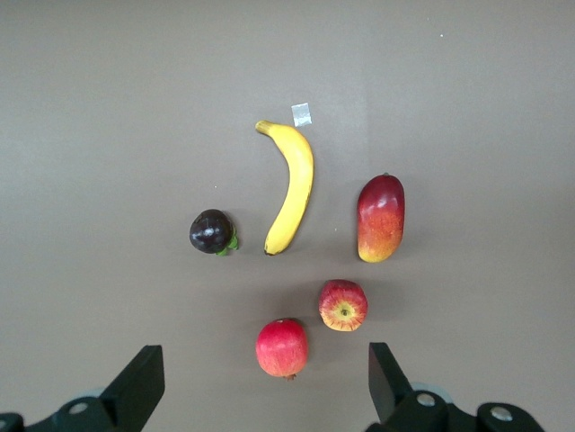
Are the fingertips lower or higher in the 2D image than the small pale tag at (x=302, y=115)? lower
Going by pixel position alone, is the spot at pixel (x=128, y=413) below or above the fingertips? below
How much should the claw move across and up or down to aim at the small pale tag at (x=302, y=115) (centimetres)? right: 2.7; up: 18.0
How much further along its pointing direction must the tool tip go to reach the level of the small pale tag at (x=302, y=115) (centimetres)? 34.8
